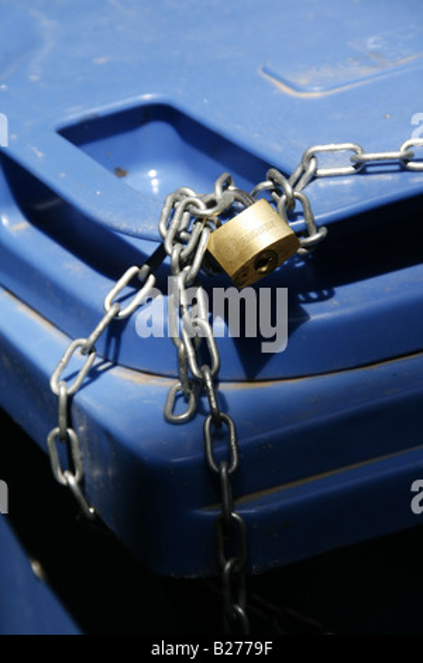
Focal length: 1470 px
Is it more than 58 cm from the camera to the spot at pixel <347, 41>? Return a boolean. True
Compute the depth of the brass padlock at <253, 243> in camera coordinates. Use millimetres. The depth is 754 mm.
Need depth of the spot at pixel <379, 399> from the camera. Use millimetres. 793 mm, roughly.
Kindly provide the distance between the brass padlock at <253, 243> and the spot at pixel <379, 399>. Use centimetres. Estimated: 11.5 cm.
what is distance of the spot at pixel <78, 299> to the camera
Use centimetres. It's roughly 84.1 cm from the lens.
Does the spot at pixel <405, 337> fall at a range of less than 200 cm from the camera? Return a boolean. True
